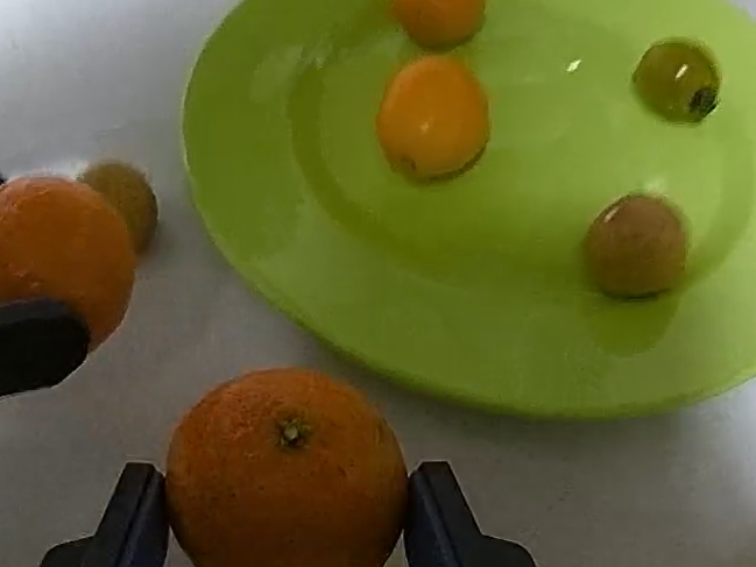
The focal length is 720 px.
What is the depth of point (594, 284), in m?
0.182
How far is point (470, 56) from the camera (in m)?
0.244
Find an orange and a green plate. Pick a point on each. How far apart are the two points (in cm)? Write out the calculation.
Orange: pixel (284, 472), depth ≈ 10.4 cm
Green plate: pixel (452, 288), depth ≈ 18.4 cm
Difference across the image ≈ 5.1 cm
Depth difference = 18.4 − 10.4 = 8.0 cm
Distance = √(difference across the image² + depth difference²) = √(5.1² + 8.0²) = 9.5 cm
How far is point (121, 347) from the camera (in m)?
0.196
